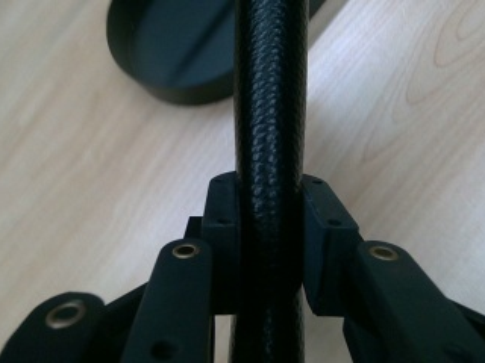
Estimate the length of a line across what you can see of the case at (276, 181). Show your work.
True size ≈ 1.7 cm
Edges: (240, 181), (299, 181)
Size in pixels = 299 − 240 = 59 px
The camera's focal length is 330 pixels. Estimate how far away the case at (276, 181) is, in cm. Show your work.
Depth = focal length × true size / size in pixels = 330 × 1.7 / 59 = 9.5 cm
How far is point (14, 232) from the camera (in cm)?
28.6
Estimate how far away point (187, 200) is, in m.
0.24
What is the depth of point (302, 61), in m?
0.09
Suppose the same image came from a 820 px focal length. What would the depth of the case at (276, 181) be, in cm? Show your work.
Depth = focal length × true size / size in pixels = 820 × 1.7 / 59 = 23.6 cm
